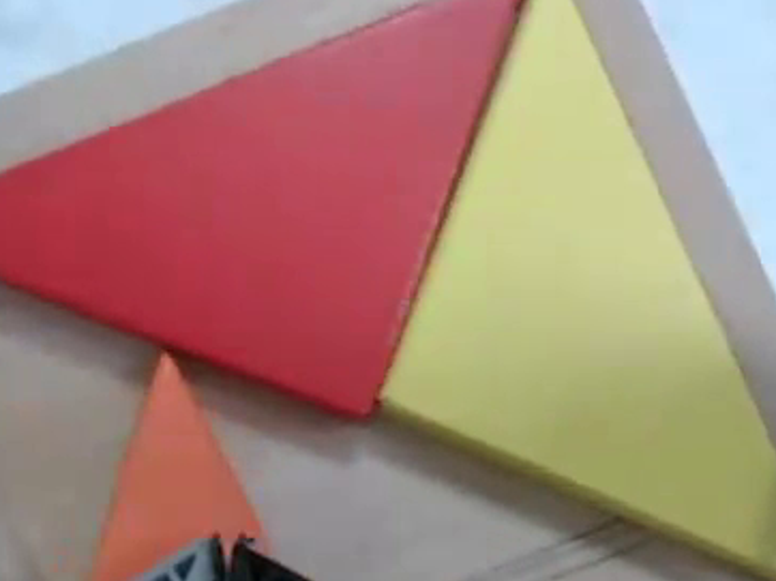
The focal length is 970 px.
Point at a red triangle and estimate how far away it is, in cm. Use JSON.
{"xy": [249, 228], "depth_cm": 13.2}
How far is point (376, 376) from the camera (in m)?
0.13
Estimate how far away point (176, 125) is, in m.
0.13
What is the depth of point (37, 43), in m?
0.14
